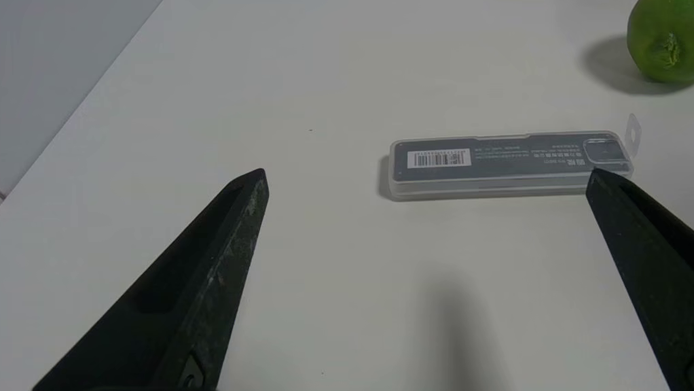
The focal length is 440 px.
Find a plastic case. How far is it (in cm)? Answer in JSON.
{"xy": [510, 163], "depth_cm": 22.9}
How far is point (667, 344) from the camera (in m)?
0.086
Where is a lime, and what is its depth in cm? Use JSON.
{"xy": [690, 22], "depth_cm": 24.5}
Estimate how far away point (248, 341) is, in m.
0.192
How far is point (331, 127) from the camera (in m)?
0.289
